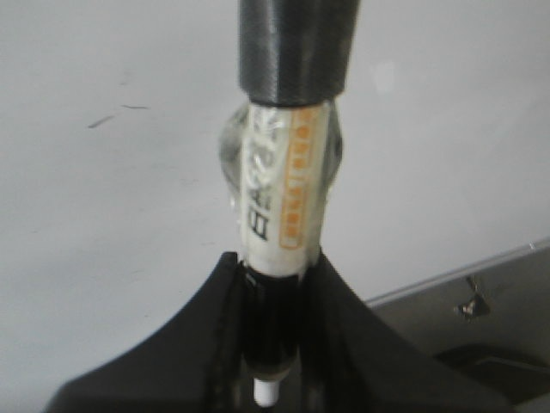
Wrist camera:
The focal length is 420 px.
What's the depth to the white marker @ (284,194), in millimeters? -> Roughly 85 millimeters
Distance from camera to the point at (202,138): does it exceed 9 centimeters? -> Yes
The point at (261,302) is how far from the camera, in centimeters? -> Roughly 9.9 centimeters
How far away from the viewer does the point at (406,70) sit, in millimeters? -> Roughly 206 millimeters
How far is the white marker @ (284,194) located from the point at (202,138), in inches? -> Roughly 4.8 inches
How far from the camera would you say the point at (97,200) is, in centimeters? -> Roughly 20.8 centimeters
